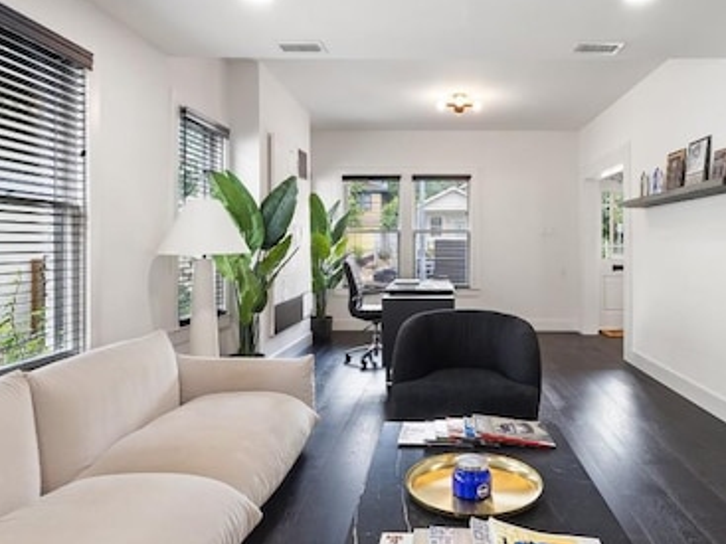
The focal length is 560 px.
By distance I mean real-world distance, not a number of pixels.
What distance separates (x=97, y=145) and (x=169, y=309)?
1179mm

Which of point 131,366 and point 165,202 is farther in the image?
point 165,202

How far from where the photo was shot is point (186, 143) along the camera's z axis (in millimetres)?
4331

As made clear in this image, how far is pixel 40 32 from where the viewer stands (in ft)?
8.97

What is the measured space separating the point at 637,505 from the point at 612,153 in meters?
4.37

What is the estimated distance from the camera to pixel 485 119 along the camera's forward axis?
21.6 feet

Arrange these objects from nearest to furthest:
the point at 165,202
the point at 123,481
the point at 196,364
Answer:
1. the point at 123,481
2. the point at 196,364
3. the point at 165,202

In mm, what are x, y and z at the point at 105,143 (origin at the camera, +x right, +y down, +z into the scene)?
(-1367, -708, 3252)

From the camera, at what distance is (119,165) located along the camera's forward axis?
3374mm

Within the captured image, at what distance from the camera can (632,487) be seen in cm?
262

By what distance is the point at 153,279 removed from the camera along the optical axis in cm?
373

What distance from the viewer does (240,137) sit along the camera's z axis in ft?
16.2

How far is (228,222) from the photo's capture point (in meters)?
3.49

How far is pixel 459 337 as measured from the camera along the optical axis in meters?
3.52

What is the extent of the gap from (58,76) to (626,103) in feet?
16.1

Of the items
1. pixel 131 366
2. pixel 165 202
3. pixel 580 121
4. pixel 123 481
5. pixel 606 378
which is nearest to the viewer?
pixel 123 481

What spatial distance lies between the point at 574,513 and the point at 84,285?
265cm

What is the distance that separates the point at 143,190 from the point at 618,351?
4.91 m

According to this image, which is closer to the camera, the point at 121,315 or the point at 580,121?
the point at 121,315

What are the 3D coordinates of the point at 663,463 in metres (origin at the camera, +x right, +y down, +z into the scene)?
(1.65, 1.05, 2.87)

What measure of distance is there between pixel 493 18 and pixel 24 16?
2201 millimetres

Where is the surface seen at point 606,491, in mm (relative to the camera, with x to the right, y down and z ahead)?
(1191, 1067, 2604)

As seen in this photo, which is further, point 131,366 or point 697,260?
point 697,260
